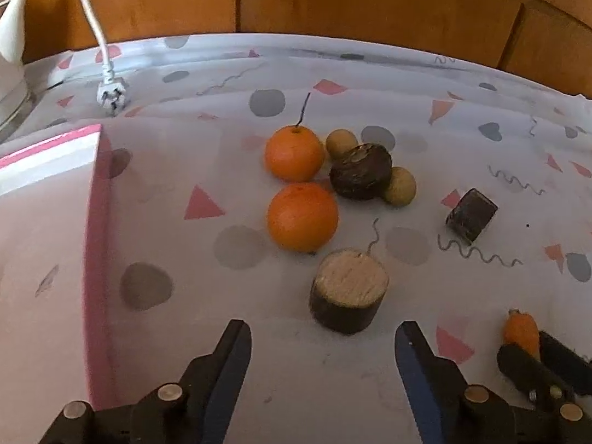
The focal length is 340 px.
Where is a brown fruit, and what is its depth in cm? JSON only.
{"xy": [399, 194], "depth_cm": 22.1}
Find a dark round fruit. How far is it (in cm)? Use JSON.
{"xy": [362, 174], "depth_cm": 21.2}
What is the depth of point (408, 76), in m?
0.36
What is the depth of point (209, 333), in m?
0.15
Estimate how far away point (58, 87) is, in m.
0.29
